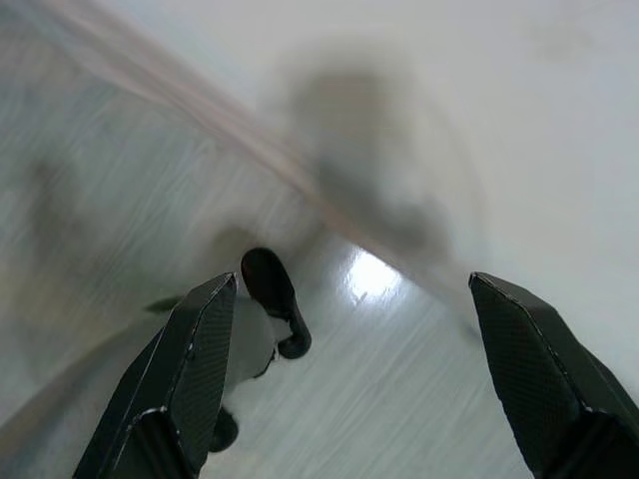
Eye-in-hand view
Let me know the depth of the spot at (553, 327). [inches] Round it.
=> Its depth is about 3in.
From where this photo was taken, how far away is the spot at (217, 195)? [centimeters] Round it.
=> 69cm from the camera.
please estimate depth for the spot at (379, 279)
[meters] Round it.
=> 0.68m from the camera.
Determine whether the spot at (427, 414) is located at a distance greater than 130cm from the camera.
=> no
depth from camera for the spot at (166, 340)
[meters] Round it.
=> Looks like 0.08m.
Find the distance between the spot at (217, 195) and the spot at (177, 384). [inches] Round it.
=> 25in or so.
